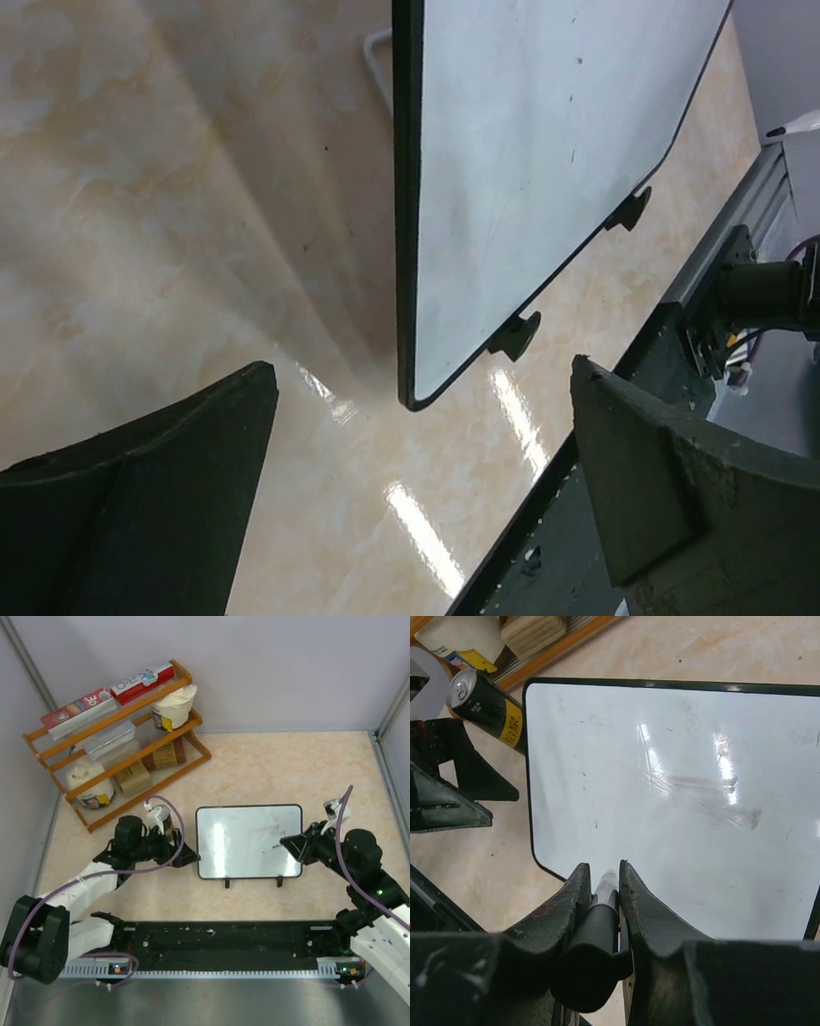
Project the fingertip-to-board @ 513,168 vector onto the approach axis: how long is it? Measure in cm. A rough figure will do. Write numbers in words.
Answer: seven centimetres
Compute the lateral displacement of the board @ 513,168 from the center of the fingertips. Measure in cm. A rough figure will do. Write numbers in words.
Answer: three centimetres right
